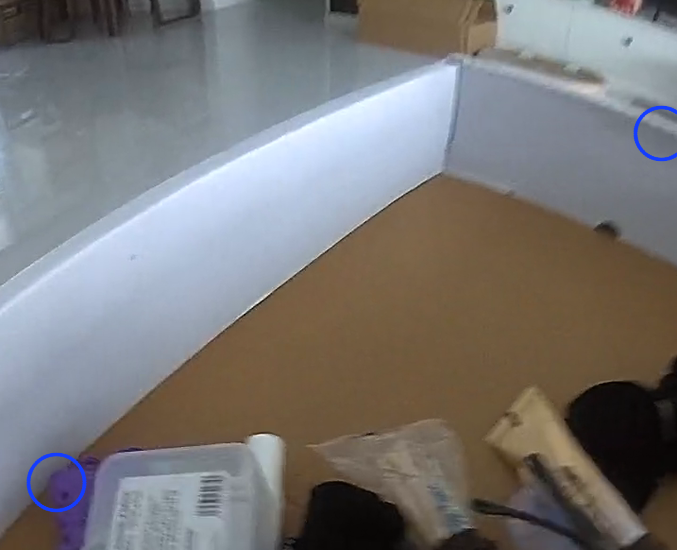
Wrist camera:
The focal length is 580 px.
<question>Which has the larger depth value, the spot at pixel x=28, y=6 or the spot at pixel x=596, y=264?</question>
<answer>spot at pixel x=28, y=6</answer>
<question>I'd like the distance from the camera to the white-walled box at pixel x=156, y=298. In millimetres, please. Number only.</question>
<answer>251</answer>
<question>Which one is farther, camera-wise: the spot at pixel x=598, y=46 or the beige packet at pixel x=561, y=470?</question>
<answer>spot at pixel x=598, y=46</answer>
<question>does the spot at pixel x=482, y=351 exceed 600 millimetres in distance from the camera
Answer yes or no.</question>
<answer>No.</answer>
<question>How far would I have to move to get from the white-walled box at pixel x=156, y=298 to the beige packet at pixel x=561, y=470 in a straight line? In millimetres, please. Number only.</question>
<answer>192</answer>
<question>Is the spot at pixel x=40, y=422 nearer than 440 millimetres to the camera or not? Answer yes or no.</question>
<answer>Yes.</answer>
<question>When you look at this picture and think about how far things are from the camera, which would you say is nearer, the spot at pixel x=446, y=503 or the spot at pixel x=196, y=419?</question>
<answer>spot at pixel x=446, y=503</answer>
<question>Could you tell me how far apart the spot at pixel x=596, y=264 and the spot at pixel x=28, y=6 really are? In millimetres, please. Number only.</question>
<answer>4613</answer>
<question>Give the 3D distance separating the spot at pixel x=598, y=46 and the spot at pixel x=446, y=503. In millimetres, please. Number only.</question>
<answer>2820</answer>
